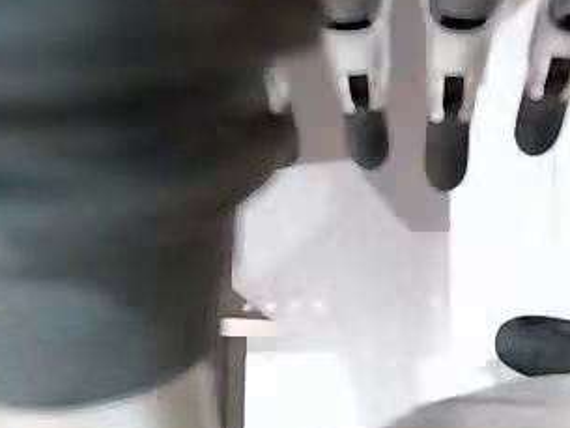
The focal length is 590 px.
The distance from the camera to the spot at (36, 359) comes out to 8.3 centimeters.
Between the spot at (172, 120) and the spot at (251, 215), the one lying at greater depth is the spot at (251, 215).
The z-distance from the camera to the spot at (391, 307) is 66.5 centimeters.
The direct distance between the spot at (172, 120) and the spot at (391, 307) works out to 61.9 centimeters.
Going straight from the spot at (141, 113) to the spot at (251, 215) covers 71.4 centimeters.
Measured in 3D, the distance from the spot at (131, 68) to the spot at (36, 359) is 4.2 centimeters.
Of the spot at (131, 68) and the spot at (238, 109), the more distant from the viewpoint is the spot at (238, 109).
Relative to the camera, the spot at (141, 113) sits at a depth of 6.9 centimeters.
